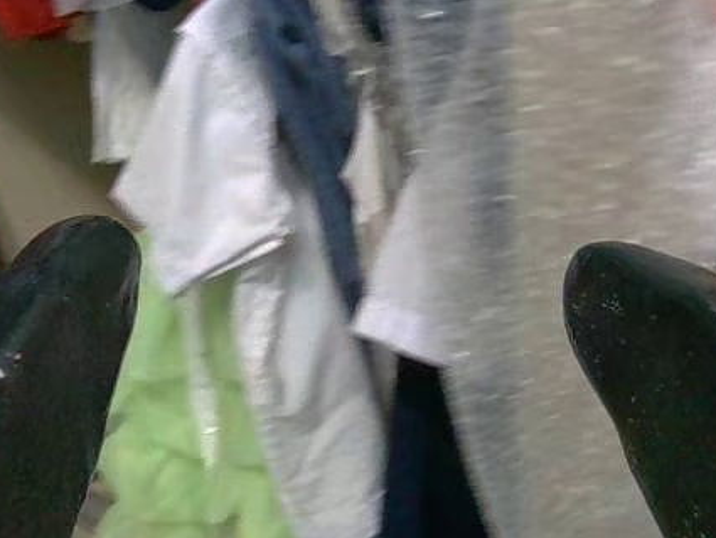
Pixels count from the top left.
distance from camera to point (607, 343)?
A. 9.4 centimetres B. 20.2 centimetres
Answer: A. 9.4 centimetres
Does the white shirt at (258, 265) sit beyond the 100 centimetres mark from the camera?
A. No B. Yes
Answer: A. No
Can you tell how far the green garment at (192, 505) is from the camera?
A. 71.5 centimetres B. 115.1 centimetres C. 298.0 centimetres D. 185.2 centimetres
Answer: A. 71.5 centimetres
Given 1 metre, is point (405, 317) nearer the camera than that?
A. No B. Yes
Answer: B. Yes
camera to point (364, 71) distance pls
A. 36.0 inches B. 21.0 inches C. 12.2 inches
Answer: B. 21.0 inches
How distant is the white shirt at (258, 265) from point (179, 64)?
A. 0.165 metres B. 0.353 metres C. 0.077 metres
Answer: A. 0.165 metres
